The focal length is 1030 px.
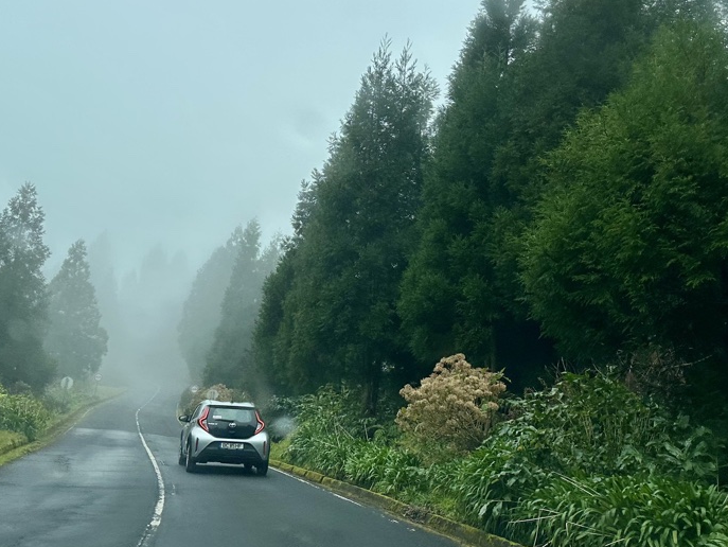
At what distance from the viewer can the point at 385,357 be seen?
1324 inches

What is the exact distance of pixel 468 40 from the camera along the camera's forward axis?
104 ft

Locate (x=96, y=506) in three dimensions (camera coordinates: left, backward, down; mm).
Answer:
(4161, -16242, 3604)

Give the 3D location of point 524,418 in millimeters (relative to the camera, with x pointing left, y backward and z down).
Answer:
(-2555, -16805, 2294)

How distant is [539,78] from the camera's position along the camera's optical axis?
80.0ft

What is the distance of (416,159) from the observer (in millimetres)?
35437

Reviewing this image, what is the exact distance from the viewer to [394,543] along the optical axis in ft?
46.3

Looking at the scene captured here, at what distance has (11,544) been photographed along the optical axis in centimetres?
1172

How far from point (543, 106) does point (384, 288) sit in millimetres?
11298

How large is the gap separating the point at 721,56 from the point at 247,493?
11.7 m

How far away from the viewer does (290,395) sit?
4570 centimetres

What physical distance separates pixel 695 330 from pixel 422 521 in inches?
213

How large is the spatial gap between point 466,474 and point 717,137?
6.28 meters

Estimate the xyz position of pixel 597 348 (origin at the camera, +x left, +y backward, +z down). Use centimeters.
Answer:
(-407, -1831, 129)

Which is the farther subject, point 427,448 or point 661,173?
point 427,448

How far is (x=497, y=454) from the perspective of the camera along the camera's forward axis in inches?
611

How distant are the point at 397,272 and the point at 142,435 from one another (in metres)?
18.0

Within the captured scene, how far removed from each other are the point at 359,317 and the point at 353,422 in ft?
11.4

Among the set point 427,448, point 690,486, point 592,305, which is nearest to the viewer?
point 690,486

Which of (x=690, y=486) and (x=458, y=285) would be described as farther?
(x=458, y=285)

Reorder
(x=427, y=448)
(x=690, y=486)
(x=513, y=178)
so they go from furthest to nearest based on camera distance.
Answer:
(x=513, y=178) → (x=427, y=448) → (x=690, y=486)

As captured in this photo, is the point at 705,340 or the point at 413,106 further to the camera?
the point at 413,106

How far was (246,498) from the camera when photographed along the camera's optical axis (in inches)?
742
